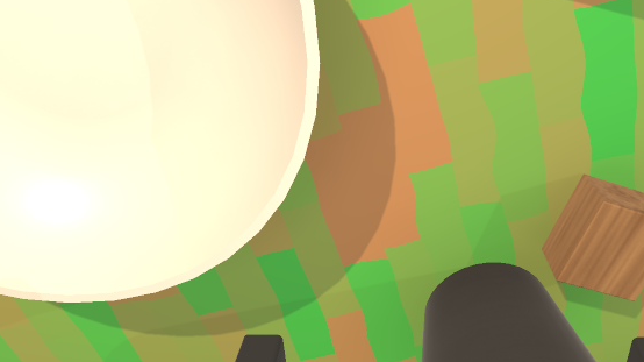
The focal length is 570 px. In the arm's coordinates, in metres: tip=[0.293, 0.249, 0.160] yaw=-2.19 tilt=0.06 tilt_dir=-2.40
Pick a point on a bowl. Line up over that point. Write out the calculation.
Bowl: at (136, 94)
Going straight down, the gripper lands at: (420, 166)
Error right in the picture ~ -0.088 m
Error up in the picture ~ 0.029 m
Picture right, in the arm's axes = (cos(yaw), sin(yaw)) = (cos(-2.19), sin(-2.19)) = (-0.580, -0.814)
Picture up, in the arm's axes = (-sin(yaw), cos(yaw)) = (0.814, -0.580)
Move = error right * picture right + error up * picture up = -0.088 * (-0.580, -0.814) + 0.029 * (0.814, -0.580) = (0.075, 0.055) m
Goal = tip + move = (0.293, 0.249) + (0.075, 0.055) = (0.368, 0.304) m
Length of the move = sqrt(0.075**2 + 0.055**2) = 0.093 m
Already lined up (within 0.02 m)? 0.093 >= 0.02, so no
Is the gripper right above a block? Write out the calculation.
Block: at (610, 238)
Going straight down, the gripper lands at: (420, 166)
Error right in the picture ~ 0.063 m
Error up in the picture ~ -0.018 m
Picture right, in the arm's axes = (cos(yaw), sin(yaw)) = (cos(-2.19), sin(-2.19)) = (-0.580, -0.814)
Picture up, in the arm's axes = (-sin(yaw), cos(yaw)) = (0.814, -0.580)
Move = error right * picture right + error up * picture up = 0.063 * (-0.580, -0.814) + (-0.018) * (0.814, -0.580) = (-0.051, -0.041) m
Goal = tip + move = (0.293, 0.249) + (-0.051, -0.041) = (0.242, 0.208) m
Length of the move = sqrt((-0.051)**2 + (-0.041)**2) = 0.065 m
Lined up (within 0.02 m)? 0.065 >= 0.02, so no
